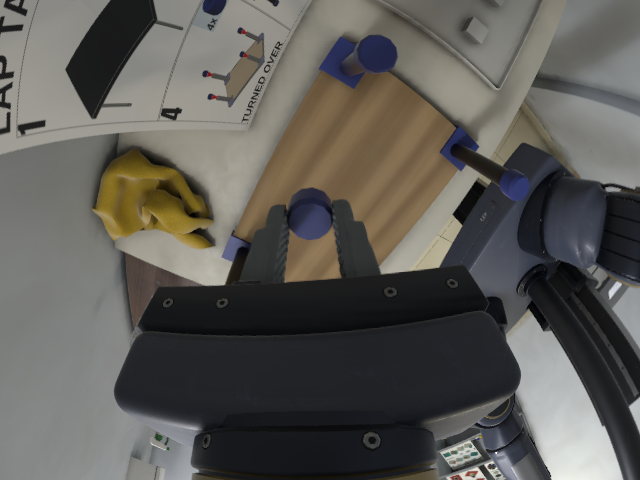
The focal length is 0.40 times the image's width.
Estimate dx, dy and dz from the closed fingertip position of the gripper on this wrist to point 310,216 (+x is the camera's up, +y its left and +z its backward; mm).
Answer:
(-2, -1, 12)

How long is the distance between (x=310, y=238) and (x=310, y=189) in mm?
31

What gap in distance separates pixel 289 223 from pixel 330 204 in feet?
0.093

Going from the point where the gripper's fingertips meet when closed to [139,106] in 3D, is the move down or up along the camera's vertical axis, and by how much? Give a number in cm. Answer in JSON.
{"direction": "up", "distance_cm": 9.6}

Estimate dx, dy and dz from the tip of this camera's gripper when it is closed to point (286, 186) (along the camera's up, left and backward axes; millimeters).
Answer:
(57, 40, -177)

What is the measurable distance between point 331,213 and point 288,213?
2.6 centimetres

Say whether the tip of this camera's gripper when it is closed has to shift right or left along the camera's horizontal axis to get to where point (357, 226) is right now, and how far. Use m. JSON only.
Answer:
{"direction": "right", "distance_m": 0.025}

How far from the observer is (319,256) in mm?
409

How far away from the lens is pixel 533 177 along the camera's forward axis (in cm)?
28.5

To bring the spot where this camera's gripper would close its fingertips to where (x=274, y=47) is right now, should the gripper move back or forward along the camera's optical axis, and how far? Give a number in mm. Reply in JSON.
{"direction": "forward", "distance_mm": 70}

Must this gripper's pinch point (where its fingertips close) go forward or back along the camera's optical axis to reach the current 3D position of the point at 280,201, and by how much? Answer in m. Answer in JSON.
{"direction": "forward", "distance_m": 0.189}

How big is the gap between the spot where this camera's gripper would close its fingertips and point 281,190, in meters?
0.194

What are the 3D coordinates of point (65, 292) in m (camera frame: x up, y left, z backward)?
(-0.083, 0.401, -0.249)

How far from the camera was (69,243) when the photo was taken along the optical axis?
24.4 centimetres

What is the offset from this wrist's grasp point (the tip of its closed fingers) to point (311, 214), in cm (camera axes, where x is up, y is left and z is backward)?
(-0.1, -0.1, 1.3)

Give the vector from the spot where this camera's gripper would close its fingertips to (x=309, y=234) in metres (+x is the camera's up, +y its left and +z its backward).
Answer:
(-0.012, 0.000, 0.005)

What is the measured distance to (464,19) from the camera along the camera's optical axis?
214 mm

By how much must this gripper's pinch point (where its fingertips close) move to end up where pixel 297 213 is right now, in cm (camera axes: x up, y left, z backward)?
(0.0, 0.7, 1.3)

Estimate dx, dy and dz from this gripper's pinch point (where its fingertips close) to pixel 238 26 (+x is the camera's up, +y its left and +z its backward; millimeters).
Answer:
(190, 72, -12)

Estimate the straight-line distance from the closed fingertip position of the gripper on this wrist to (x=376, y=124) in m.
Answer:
0.204
